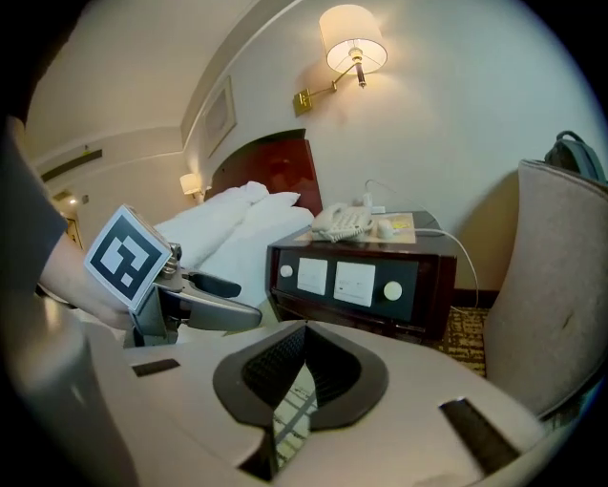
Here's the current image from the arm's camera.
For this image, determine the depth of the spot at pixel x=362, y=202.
Estimated at 68 cm.
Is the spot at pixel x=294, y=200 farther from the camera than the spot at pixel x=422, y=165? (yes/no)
yes
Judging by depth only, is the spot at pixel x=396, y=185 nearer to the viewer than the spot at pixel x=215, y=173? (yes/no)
yes
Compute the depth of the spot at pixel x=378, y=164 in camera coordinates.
Looks like 57 cm.
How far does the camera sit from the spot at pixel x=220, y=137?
It's about 116 cm away.
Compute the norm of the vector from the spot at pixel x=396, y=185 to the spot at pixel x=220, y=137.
Roughly 163 cm.
